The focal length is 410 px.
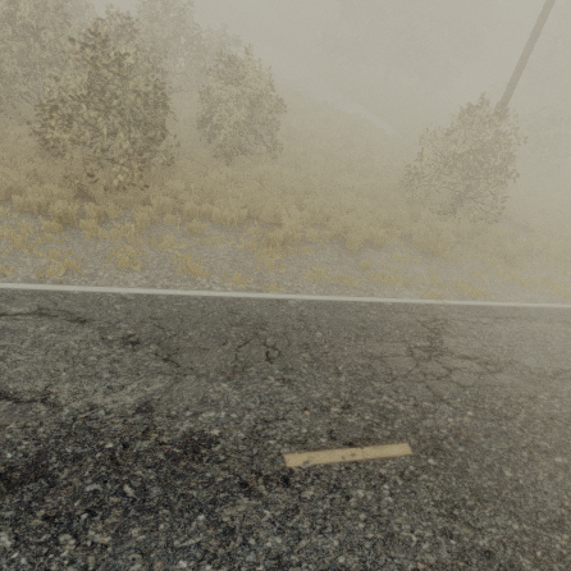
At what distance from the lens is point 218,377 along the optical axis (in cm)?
576

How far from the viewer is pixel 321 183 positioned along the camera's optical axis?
44.7 feet

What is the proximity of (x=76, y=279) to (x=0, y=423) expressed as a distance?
3.27m

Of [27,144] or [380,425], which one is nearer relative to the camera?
[380,425]

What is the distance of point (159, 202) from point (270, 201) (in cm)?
269

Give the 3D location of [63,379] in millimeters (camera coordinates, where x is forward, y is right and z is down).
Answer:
(5239, -2820, 1220)

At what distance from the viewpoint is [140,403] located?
5127 mm

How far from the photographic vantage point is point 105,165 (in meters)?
11.3

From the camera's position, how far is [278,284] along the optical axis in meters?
8.53

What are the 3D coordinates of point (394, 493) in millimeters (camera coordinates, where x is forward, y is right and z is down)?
(4675, 1335, 2540)

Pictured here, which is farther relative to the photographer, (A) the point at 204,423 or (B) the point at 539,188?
(B) the point at 539,188

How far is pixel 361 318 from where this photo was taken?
307 inches

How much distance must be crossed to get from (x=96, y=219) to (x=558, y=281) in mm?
12249

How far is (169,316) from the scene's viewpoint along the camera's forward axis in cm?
675

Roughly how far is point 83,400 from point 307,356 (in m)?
3.22

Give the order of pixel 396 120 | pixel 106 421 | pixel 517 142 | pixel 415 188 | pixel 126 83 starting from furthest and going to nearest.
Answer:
1. pixel 396 120
2. pixel 415 188
3. pixel 517 142
4. pixel 126 83
5. pixel 106 421

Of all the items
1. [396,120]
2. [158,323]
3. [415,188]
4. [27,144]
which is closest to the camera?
[158,323]

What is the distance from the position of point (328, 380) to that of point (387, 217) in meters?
6.89

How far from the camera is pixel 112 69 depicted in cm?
1037

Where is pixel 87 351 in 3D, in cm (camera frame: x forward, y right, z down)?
(574, -274, 94)

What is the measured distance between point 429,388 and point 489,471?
60.1 inches

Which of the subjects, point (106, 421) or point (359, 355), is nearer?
point (106, 421)
